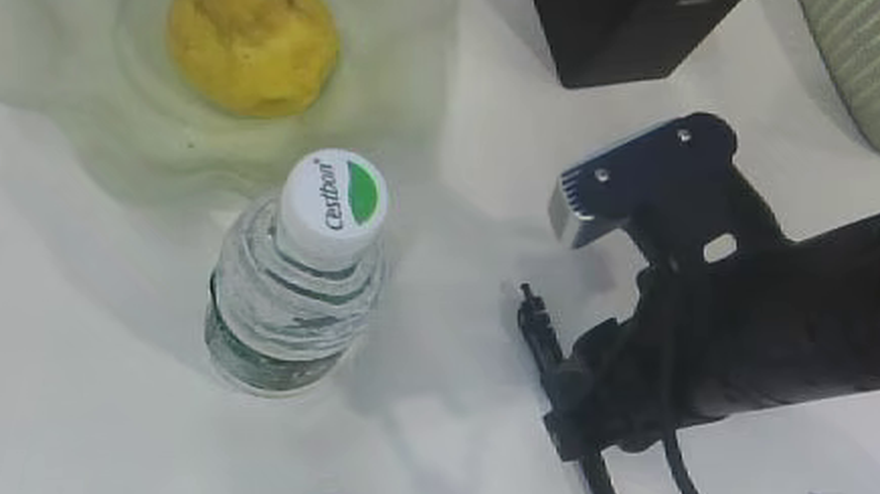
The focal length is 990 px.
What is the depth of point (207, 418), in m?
0.445
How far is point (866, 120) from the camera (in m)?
0.639
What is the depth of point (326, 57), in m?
0.470
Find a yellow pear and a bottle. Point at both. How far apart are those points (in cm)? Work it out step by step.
Yellow pear: pixel (249, 33), depth ~ 43.6 cm
Bottle: pixel (300, 272), depth ~ 32.9 cm
Difference in the image plane ~ 11.9 cm
Depth difference = 43.6 - 32.9 = 10.7 cm
Distance = sqrt(difference in the image plane**2 + depth difference**2) = sqrt(11.9**2 + 10.7**2) = 16.0 cm
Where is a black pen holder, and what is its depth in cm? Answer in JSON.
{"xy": [618, 27], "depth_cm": 51.1}
